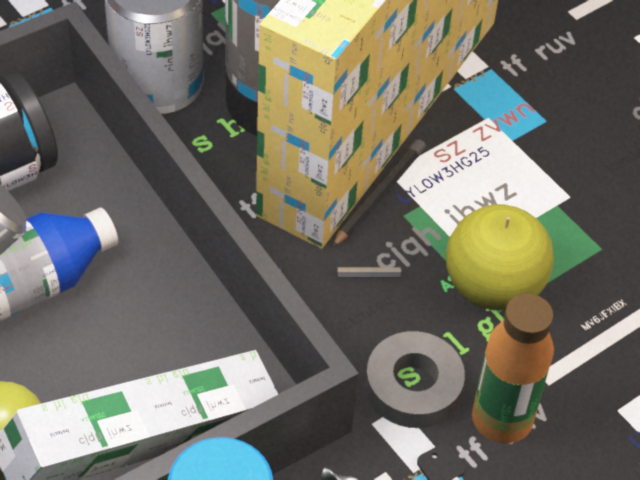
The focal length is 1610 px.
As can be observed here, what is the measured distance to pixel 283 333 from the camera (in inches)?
43.60

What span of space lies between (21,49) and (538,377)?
47.8 cm

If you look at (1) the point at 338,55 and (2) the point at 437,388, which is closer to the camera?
(1) the point at 338,55

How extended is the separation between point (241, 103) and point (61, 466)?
38.6 centimetres

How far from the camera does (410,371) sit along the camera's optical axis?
3.754 ft

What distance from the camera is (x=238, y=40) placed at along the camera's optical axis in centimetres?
120.3

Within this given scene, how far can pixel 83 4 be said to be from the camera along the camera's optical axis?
4.440 ft

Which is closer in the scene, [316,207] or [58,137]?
[316,207]

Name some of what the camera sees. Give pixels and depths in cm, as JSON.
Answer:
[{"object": "box", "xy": [129, 420], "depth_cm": 100.2}]

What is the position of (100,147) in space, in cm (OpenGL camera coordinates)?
(-17.2, 7.2, -125.5)

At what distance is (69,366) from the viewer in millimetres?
1131

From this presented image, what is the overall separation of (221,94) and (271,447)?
13.89 inches

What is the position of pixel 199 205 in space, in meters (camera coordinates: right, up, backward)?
(-0.086, 0.025, -1.150)

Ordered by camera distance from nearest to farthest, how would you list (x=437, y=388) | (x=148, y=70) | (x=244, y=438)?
(x=244, y=438) → (x=437, y=388) → (x=148, y=70)

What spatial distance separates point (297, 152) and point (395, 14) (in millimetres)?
119

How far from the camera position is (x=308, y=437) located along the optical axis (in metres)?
1.08

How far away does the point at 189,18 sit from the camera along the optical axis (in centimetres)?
121.0

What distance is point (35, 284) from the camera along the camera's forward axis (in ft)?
3.69
